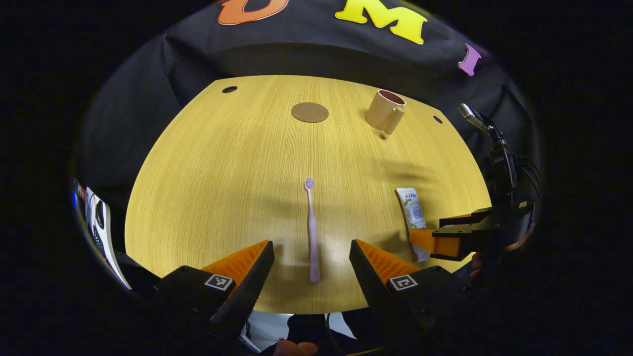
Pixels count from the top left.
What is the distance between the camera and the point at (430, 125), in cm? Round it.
40 cm, roughly.
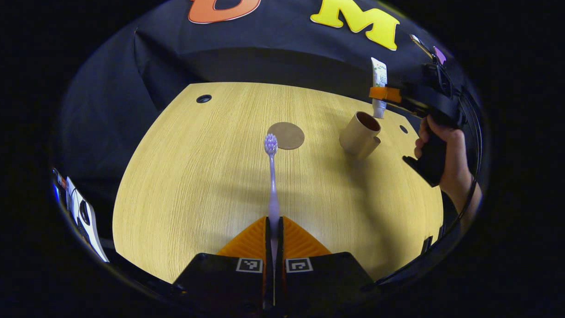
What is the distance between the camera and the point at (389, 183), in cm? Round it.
31 cm, roughly.
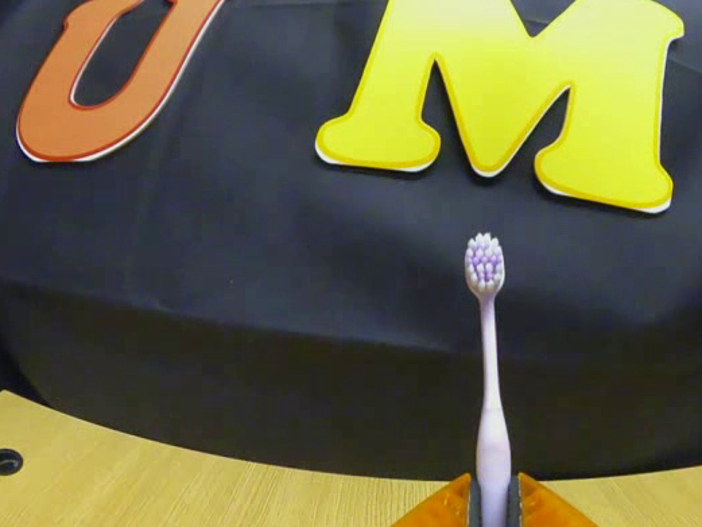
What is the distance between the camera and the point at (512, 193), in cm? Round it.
36 cm, roughly.
